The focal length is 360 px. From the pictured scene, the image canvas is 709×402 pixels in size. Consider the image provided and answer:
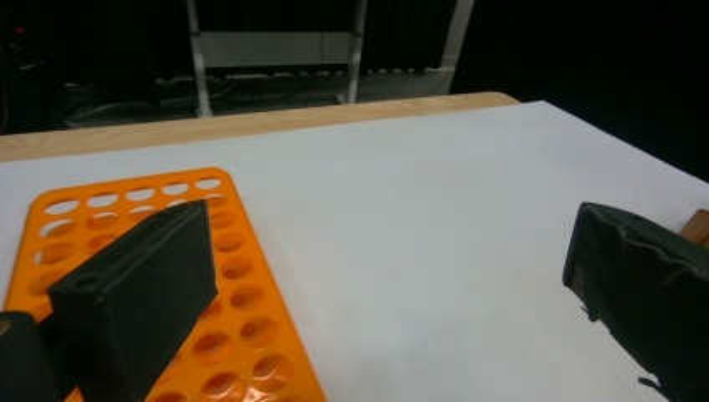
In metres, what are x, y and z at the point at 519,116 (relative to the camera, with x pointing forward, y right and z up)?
(0.584, 0.265, 0.138)

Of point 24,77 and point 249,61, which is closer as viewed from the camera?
point 24,77

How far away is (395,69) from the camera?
2.528 m

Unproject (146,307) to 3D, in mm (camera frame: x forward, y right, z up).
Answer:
(66, -38, -19)

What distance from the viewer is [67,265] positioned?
0.197 m

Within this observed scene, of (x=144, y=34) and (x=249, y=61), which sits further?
(x=249, y=61)

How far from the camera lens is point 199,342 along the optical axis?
17.3 centimetres

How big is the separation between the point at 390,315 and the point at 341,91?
2.073 meters

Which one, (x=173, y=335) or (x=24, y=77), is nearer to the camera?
(x=173, y=335)

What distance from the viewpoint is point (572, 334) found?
0.860 feet

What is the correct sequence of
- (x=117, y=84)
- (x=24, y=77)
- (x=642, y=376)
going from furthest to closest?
(x=117, y=84) → (x=24, y=77) → (x=642, y=376)

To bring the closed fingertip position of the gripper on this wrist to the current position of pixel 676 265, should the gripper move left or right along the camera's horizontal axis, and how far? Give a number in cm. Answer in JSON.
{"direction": "right", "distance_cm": 4.5}

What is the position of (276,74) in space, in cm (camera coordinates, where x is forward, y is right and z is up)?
(221.3, -47.6, 77.6)

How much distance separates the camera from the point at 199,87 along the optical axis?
160.0 cm

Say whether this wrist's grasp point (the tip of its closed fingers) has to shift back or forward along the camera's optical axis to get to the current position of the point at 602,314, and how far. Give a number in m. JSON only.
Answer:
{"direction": "back", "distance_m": 0.038}

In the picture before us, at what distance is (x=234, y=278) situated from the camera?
20.7 centimetres

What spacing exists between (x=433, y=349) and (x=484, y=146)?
320 millimetres

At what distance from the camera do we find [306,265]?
28.2cm

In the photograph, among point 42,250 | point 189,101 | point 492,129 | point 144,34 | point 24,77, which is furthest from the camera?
point 189,101

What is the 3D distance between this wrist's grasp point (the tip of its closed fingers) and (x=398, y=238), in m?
0.210

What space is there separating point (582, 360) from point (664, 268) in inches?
9.09

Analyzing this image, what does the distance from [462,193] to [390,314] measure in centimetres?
18.2

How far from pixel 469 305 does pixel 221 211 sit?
0.191m

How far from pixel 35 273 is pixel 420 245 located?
0.846 feet

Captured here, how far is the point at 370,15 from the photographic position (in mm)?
2214

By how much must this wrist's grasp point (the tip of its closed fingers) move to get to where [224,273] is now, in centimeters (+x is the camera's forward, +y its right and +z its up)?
(9.6, -8.5, -3.4)

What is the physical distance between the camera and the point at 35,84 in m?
1.347
